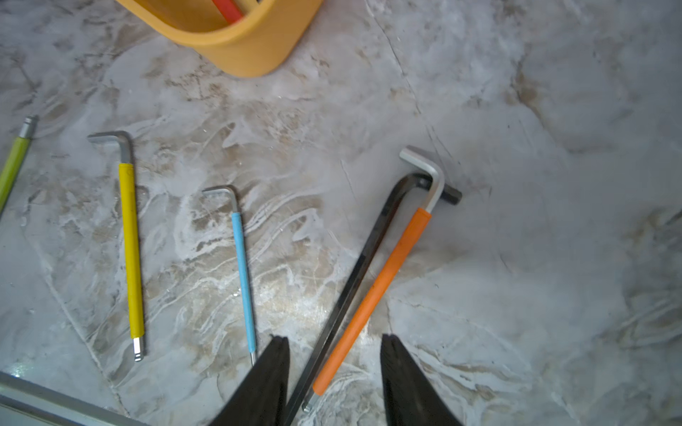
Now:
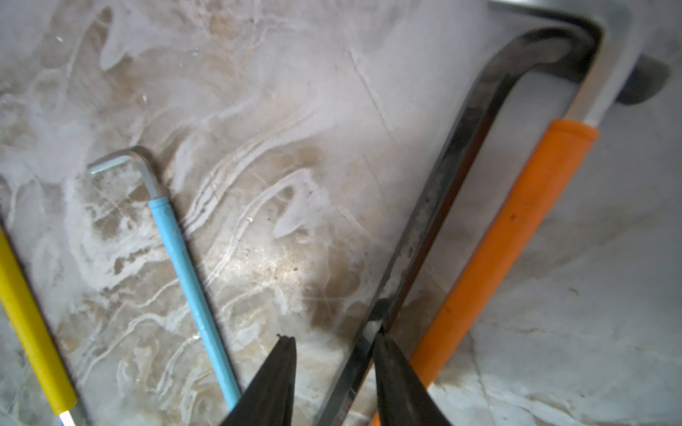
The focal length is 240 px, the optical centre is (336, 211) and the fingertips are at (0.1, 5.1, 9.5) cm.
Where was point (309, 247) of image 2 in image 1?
[310, 248]
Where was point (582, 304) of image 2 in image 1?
[440, 293]
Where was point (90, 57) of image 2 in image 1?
[217, 141]
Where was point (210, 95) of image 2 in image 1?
[273, 167]
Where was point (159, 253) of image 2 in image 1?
[226, 242]
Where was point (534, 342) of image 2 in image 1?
[418, 312]
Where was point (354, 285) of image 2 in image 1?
[330, 271]
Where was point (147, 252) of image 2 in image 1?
[219, 240]
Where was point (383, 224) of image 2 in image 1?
[348, 241]
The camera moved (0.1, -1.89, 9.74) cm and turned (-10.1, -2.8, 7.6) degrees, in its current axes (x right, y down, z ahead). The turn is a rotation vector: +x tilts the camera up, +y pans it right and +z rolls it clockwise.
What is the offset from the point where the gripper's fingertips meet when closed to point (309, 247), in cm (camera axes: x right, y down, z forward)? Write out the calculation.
Same point in image 1: (310, 248)
Lens distortion: small
Without the rotation = (310, 248) rotated by (10.1, 2.8, -7.6) degrees = (324, 208)
Shift in y = 208 - 247 = -39 px
Pixels from centre = 208 - 211 = -3 px
Depth = (focal length * move down - pixels from centre * move ahead) / shift = (240 * (-1.89) - (-3) * 9.74) / (-39) = (-453.6 - (-29.22)) / (-39) = -424.38 / (-39) = 10.9 cm
Right of the camera = (x - centre x) * depth / focal length = (309 - 336) * 10.9 / 240 = -1.2 cm
Down from the camera = (y - centre y) * depth / focal length = (247 - 211) * 10.9 / 240 = 1.6 cm
From the fingertips = (right, down, depth) - fingertips = (-1.2, 1.6, 10.9) - (0.1, 5.1, 9.5) = (-1.3, -3.5, 1.4) cm
Between the fingers? no
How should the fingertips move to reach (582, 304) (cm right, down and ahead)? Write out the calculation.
Same point in image 1: (440, 293)
Lens distortion: small
Without the rotation = (440, 293) rotated by (10.1, 2.8, -7.6) degrees = (457, 235)
Shift in x = 457 - 582 = -125 px
Pixels from centre = 457 - 336 = 121 px
Depth = (focal length * move right - pixels from centre * move ahead) / shift = (240 * 0.1 - 121 * 9.74) / (-125) = (24 - 1178.54) / (-125) = -1154.54 / (-125) = 9.2 cm
Right of the camera: about 9.5 cm
Down from the camera: about 3.4 cm
From the fingertips = (right, down, depth) - fingertips = (9.5, 3.4, 9.2) - (0.1, 5.1, 9.5) = (9.4, -1.7, -0.3) cm
Between the fingers? no
